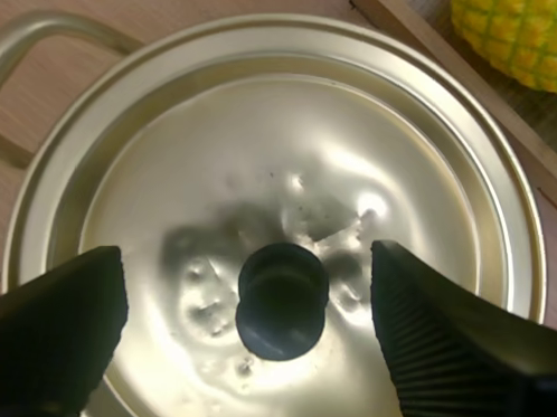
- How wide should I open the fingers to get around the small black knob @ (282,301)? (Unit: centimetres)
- 2.3 centimetres.
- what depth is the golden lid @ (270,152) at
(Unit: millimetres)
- 139 millimetres.
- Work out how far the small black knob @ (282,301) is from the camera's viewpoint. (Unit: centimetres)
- 11.0 centimetres.
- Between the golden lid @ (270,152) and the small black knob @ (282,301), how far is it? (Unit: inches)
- 1.9 inches.
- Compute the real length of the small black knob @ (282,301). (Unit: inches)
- 1.3 inches.
